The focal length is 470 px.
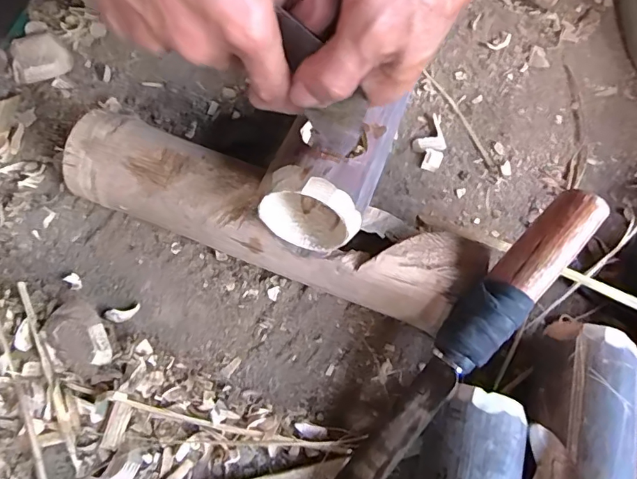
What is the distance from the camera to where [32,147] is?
0.40 metres

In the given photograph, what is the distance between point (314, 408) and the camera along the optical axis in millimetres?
329

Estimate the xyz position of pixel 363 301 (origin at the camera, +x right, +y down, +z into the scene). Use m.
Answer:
(0.032, 0.045, 0.339)

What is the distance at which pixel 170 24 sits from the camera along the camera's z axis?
18.9 centimetres

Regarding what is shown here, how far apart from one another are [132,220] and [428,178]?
244mm

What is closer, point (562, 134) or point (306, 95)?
point (306, 95)

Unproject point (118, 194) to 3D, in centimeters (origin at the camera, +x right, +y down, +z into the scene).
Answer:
(-15.0, -3.3, 35.6)

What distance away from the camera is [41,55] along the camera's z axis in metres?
0.42

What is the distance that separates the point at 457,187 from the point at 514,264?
0.12 meters

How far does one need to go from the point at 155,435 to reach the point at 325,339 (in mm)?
131

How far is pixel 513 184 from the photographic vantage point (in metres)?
0.40

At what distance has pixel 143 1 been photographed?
0.608ft

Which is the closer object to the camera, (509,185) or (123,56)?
(509,185)

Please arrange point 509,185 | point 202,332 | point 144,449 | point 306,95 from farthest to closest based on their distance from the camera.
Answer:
point 509,185
point 202,332
point 144,449
point 306,95

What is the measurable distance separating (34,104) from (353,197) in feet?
1.01

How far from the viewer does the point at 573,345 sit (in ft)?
0.93

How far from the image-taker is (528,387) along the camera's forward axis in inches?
12.19

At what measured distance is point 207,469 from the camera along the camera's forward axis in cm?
31.1

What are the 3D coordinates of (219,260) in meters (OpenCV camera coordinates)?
(-0.077, 0.016, 0.364)

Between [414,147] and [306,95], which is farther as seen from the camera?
[414,147]

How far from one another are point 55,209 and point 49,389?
0.452 ft

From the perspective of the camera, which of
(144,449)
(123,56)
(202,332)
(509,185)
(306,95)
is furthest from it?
(123,56)

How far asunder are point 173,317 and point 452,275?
0.20 m
